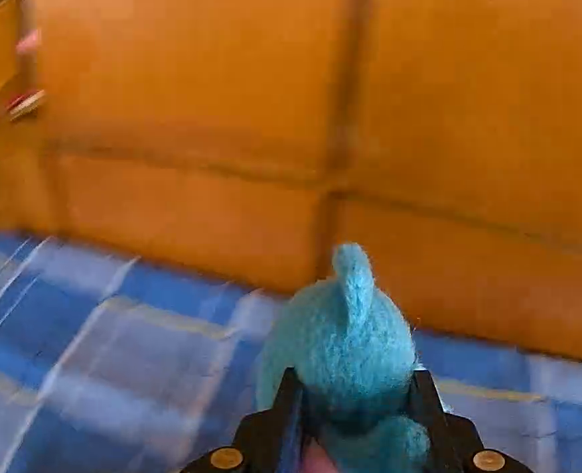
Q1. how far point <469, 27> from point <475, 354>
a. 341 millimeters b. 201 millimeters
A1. a.

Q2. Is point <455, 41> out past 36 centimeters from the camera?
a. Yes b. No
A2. b.

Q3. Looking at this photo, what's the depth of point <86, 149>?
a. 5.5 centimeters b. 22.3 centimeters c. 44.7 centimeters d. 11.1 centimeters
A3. c.

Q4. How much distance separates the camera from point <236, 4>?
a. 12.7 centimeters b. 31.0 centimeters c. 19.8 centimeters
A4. b.

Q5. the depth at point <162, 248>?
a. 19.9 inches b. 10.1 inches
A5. a.

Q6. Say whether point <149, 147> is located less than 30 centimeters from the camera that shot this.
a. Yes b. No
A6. b.

